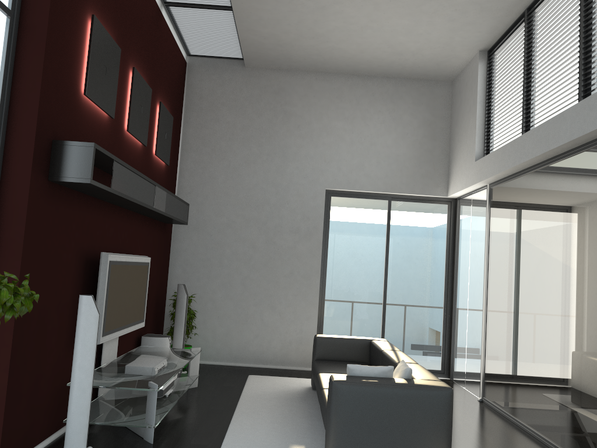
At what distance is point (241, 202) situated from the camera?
777 centimetres

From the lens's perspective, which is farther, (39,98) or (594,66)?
(594,66)

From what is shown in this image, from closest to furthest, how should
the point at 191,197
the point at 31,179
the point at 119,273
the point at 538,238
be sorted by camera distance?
the point at 31,179 < the point at 119,273 < the point at 538,238 < the point at 191,197

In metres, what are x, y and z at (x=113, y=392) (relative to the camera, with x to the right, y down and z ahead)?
(-1.81, 1.65, 5.06)

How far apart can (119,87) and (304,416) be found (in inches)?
147

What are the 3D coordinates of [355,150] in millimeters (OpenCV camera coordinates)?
(874, -1114, 7870)

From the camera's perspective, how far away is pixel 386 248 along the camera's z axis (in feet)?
25.8

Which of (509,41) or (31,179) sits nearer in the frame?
(31,179)

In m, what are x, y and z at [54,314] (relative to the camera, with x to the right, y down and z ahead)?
(-1.88, 0.70, 3.99)

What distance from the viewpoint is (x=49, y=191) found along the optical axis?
3769mm

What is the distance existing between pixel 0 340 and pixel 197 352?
283 centimetres

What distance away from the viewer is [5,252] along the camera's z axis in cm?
345

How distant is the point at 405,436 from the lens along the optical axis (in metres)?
3.79

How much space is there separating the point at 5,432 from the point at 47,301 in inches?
36.1

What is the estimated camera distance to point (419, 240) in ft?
25.9

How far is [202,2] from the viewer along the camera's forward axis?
6.27 metres

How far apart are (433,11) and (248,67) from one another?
3.07 m

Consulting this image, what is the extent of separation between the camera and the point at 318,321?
7741 millimetres

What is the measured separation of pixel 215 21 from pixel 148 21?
113 centimetres

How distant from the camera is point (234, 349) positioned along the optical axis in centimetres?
758

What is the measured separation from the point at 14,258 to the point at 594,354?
4378mm

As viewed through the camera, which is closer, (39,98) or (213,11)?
(39,98)

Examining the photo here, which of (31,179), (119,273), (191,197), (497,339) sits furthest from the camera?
(191,197)
